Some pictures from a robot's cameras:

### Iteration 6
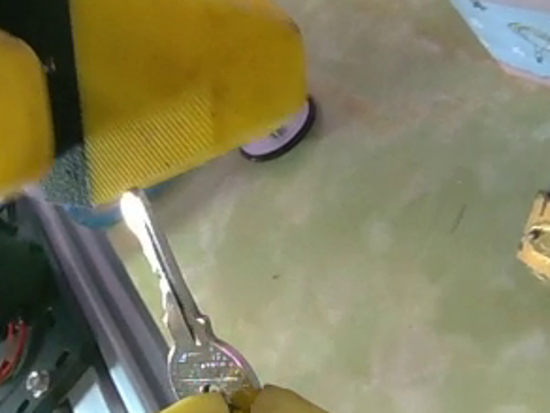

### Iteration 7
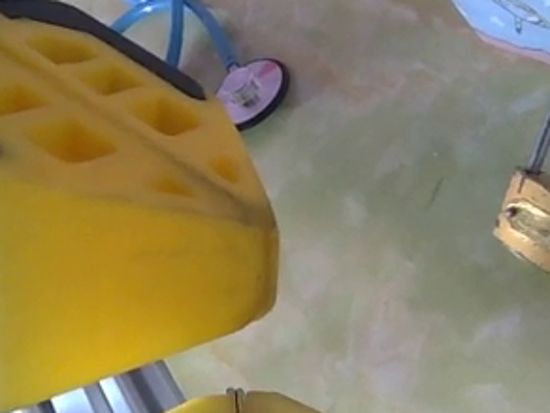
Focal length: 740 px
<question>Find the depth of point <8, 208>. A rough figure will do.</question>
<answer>around 8 cm</answer>
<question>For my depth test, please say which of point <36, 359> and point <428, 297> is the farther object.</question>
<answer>point <428, 297></answer>
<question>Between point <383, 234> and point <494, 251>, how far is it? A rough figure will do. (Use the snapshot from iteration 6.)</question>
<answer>around 5 cm</answer>
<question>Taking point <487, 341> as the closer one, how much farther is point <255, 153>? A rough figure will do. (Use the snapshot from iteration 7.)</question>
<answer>around 11 cm</answer>
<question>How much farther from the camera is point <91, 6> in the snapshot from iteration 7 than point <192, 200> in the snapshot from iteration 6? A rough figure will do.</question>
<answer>13 cm</answer>
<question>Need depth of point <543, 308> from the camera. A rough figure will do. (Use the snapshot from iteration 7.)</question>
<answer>around 24 cm</answer>
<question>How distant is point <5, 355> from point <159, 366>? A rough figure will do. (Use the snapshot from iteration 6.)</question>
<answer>around 13 cm</answer>
